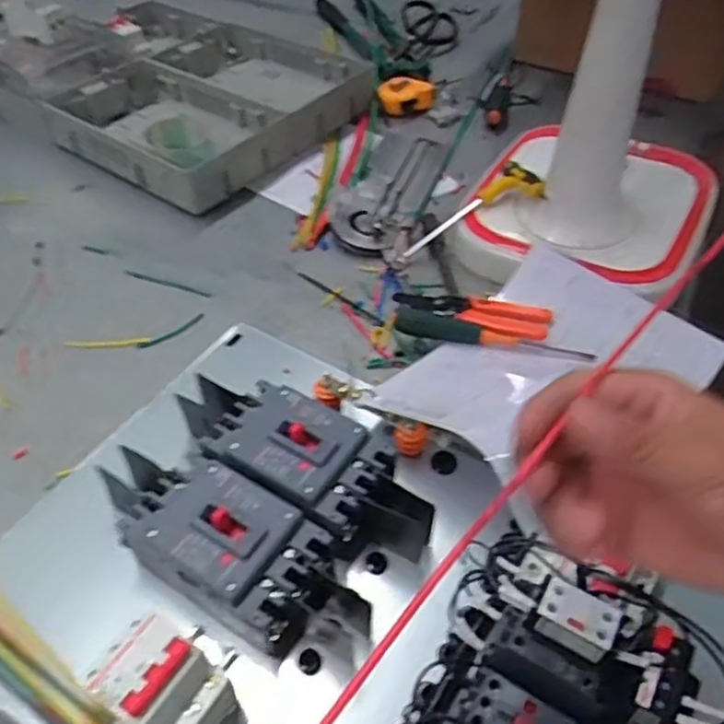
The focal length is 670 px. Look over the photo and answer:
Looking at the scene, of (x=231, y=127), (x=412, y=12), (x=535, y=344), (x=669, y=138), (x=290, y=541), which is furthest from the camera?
(x=412, y=12)

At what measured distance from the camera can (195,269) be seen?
73.6 centimetres

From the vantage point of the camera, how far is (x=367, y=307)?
697 millimetres

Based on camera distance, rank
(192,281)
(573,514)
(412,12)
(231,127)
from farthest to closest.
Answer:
1. (412,12)
2. (231,127)
3. (192,281)
4. (573,514)

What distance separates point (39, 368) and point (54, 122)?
0.42 m

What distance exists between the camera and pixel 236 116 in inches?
35.47

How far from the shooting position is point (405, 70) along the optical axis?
1.00 meters

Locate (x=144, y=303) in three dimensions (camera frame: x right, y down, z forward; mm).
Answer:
(-231, -62, 711)

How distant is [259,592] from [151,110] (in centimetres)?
76.7

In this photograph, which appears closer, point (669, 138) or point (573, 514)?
point (573, 514)

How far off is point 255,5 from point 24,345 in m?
0.90

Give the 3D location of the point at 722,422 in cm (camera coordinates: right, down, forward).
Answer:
(15.5, 2.6, 28.9)

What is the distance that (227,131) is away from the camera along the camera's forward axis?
882mm

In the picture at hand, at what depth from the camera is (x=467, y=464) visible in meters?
0.55

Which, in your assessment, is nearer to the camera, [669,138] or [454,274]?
[454,274]

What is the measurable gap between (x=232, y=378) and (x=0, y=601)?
0.25 m

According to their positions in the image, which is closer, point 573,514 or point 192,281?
point 573,514

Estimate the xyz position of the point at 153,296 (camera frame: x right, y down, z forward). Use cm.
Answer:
(-22.3, -7.0, 71.8)

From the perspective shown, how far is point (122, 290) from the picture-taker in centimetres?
72.3

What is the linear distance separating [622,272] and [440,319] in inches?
7.62

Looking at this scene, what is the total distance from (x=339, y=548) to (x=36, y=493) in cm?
26.7

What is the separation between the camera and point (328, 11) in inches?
47.49

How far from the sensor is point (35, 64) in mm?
954
